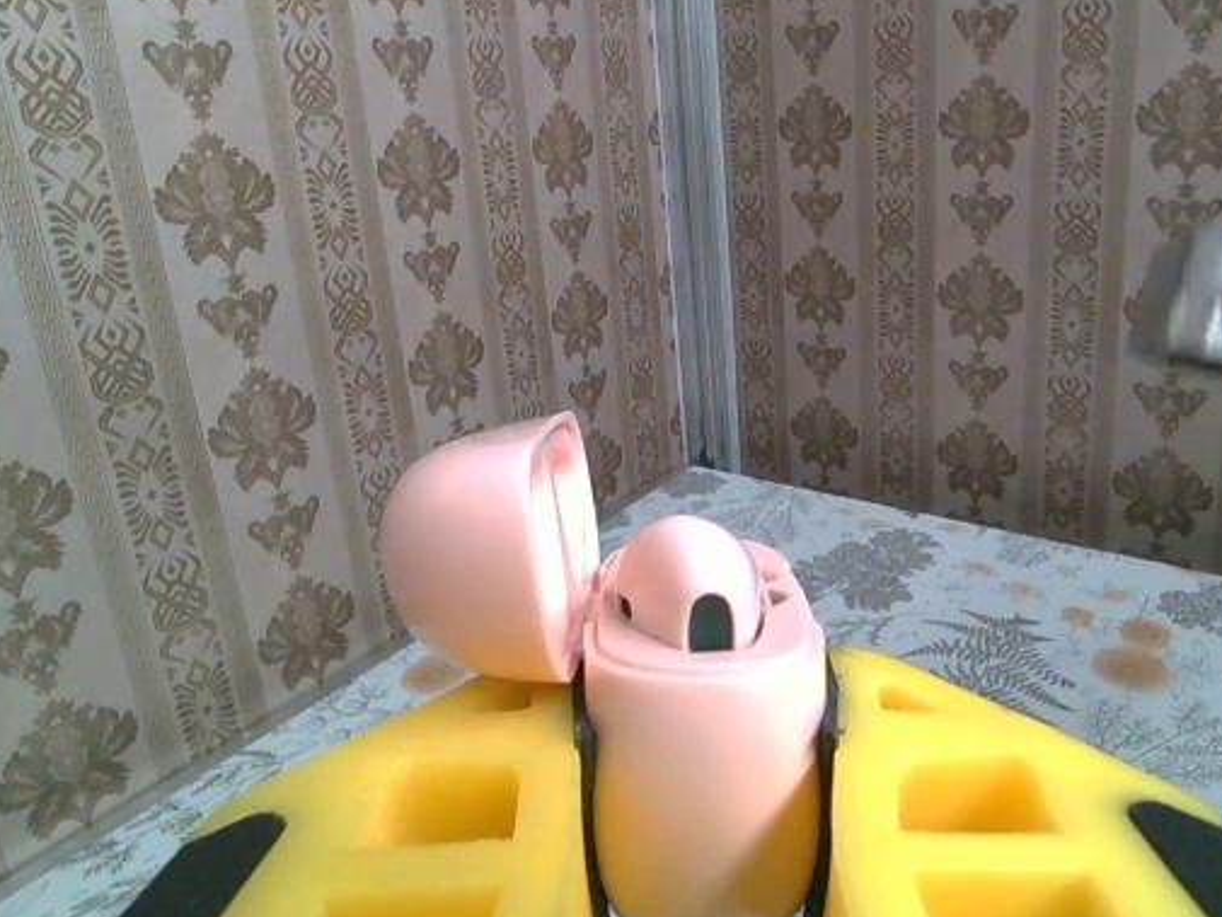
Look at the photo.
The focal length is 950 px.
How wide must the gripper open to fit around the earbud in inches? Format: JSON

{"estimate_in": 0.5}

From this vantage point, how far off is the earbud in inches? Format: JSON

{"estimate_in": 2.9}

